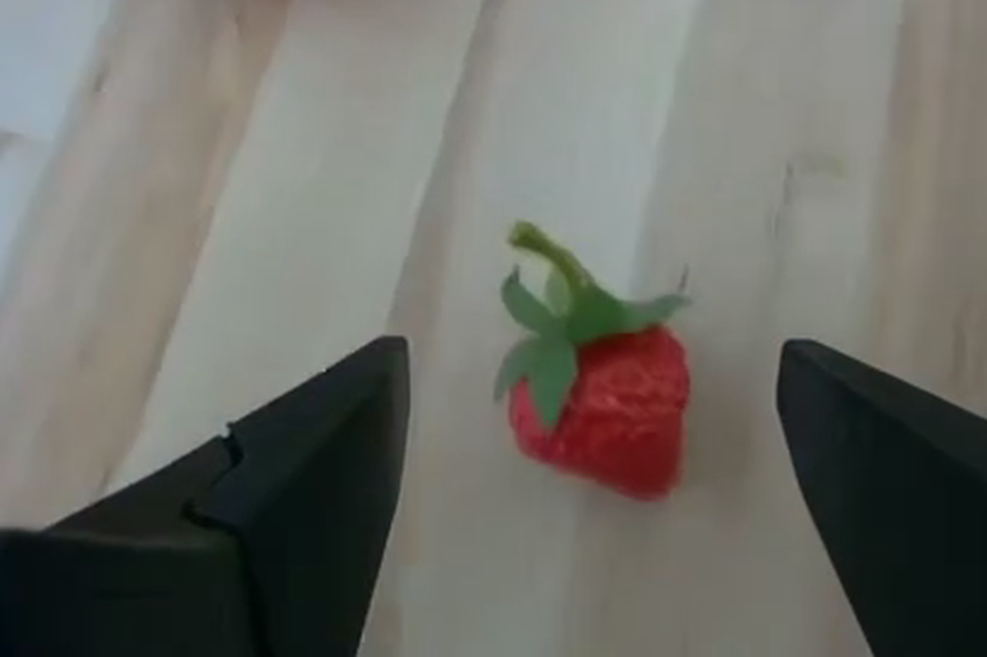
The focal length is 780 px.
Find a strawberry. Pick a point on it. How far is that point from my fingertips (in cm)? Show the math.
Where the fingertips would meet: at (598, 372), depth ≈ 11.0 cm
Strawberry: at (597, 373), depth ≈ 12.6 cm
Ahead = object depth - fingertip depth = 12.6 - 11.0 = 1.6 cm
Right of the fingertips ≈ 0.1 cm
Down from the fingertips ≈ 0.3 cm
Distance = √(ahead² + right² + down²) = √(1.6² + 0.1² + 0.3²) = 1.6 cm
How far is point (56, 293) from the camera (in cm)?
16.8
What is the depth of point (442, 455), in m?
0.15
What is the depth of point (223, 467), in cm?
6.7
